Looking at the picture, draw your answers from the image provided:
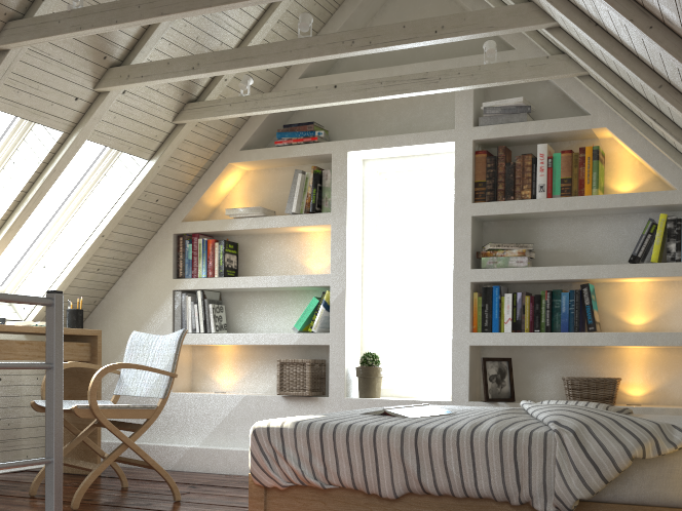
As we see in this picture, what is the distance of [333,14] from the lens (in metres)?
5.10

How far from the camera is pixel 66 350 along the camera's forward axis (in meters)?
4.80

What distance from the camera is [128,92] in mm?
4462

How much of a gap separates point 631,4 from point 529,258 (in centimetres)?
253

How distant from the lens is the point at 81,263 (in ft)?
16.7

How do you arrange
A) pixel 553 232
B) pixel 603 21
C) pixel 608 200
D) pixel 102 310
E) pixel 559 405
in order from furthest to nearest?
1. pixel 102 310
2. pixel 553 232
3. pixel 608 200
4. pixel 559 405
5. pixel 603 21

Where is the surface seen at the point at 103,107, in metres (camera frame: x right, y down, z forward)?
(-1.10, -0.68, 4.35)

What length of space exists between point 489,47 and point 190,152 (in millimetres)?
1803

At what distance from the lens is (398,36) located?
12.0 feet

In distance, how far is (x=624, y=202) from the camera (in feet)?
14.1

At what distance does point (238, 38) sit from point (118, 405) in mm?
1962

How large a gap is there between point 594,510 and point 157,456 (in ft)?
10.8

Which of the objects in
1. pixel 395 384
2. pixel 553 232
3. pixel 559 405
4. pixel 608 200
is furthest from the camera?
pixel 395 384

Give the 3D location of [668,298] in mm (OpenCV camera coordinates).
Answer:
(1581, 207, 4363)

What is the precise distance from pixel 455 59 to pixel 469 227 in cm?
86

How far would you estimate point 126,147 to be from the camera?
186 inches

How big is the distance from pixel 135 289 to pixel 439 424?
3.15 meters

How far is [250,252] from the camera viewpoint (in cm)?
540

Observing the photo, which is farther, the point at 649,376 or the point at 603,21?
the point at 649,376

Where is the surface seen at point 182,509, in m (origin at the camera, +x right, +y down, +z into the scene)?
(-0.68, 1.09, 3.78)

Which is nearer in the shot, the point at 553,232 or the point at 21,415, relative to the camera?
the point at 553,232

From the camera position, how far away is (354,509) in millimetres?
2782

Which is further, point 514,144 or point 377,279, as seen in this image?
point 377,279
